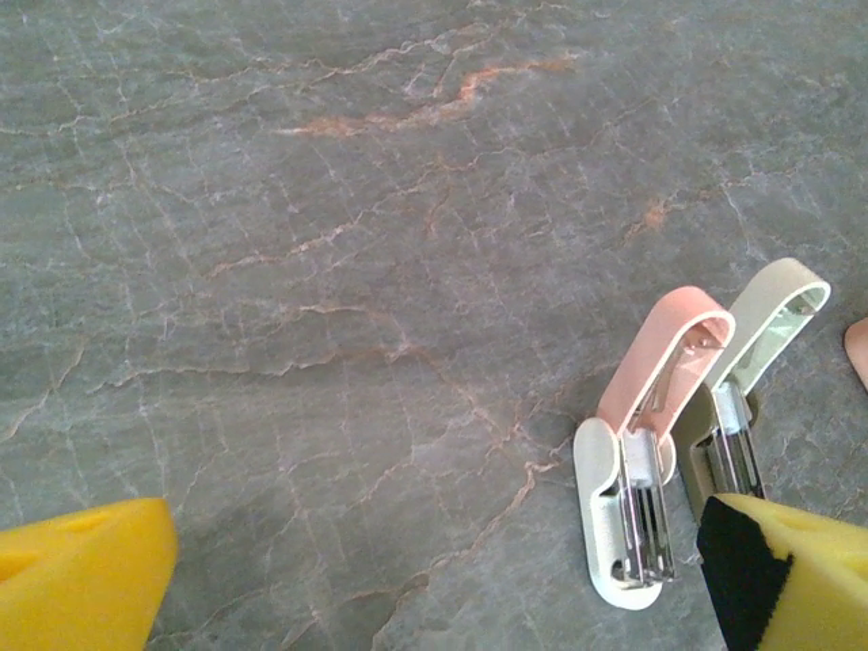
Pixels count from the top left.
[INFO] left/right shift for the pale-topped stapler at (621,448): right: 66 mm
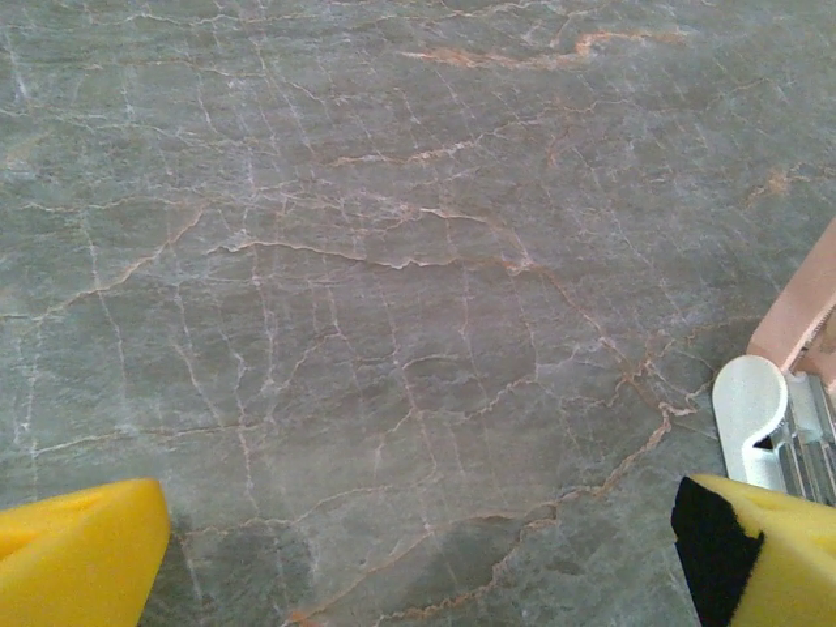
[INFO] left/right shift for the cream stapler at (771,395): right: 105 mm
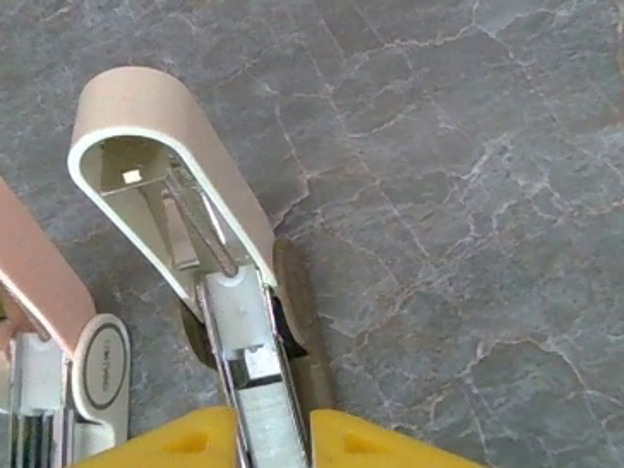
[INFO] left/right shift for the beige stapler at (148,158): left: 23 mm
